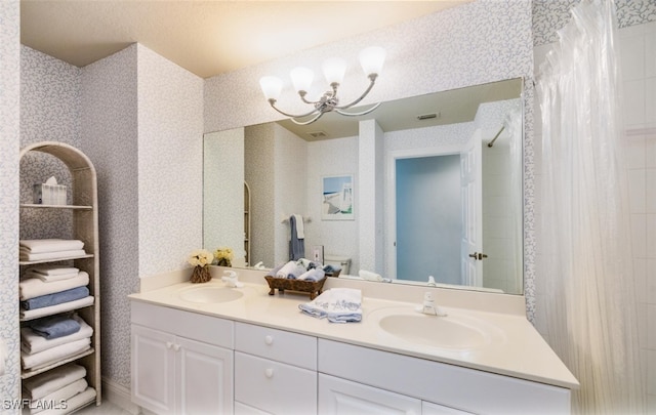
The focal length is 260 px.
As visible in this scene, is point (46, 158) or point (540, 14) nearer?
point (540, 14)

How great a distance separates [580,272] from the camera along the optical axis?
100 cm

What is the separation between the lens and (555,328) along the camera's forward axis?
1.16 m

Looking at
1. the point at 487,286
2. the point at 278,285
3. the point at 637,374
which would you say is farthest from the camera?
the point at 278,285

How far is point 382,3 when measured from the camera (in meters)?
1.34

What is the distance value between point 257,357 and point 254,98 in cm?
164

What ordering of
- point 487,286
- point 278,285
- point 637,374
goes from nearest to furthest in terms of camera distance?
point 637,374
point 487,286
point 278,285

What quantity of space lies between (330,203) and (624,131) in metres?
1.30

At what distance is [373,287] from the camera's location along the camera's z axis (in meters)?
1.51

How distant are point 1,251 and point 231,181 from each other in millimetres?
1175

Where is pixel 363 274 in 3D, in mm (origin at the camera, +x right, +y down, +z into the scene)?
(211, 398, 1561)

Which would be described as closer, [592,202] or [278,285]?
[592,202]

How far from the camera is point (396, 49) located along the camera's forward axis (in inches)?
58.4

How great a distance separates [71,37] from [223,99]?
0.89 meters

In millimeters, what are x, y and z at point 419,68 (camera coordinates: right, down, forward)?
(505, -768, 1438)

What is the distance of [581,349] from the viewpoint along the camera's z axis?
101cm

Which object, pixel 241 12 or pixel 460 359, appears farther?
pixel 241 12

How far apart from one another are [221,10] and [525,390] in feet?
6.80

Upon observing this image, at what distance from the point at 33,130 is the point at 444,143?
260cm

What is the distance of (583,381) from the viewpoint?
3.30ft

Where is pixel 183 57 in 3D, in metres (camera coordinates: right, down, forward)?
(-0.99, -1.03, 1.79)

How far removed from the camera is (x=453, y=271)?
4.61 ft

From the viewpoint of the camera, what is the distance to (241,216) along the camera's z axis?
1.95 m
